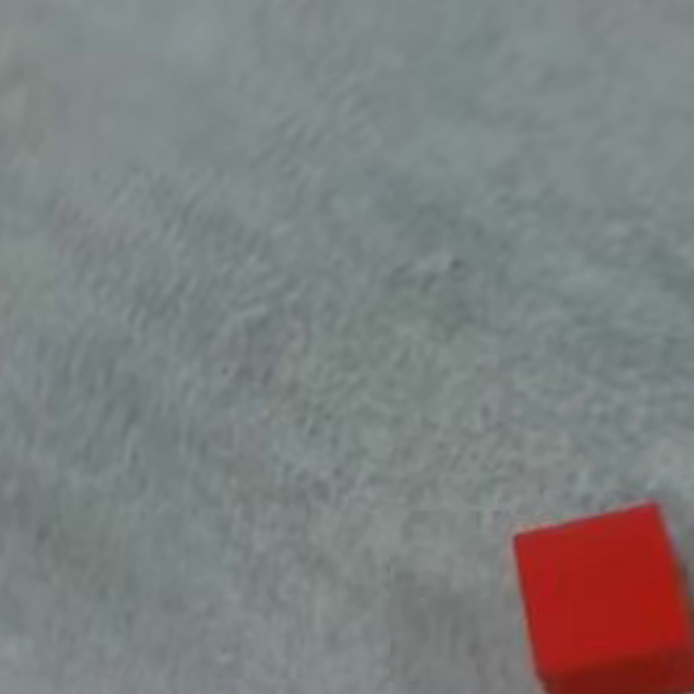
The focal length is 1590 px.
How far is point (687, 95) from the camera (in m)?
0.48
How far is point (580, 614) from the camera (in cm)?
38.8
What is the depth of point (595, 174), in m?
0.48
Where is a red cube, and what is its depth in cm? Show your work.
Location: (608, 614)
Endpoints: (530, 629), (683, 594)
Size in the image = √((683 − 530)² + (629 − 594)²) = 157 px
Real size ≈ 3.8 cm
Distance = focal length × real size ÷ size in the image = 1590 × 3.8 ÷ 157 = 38.5 cm
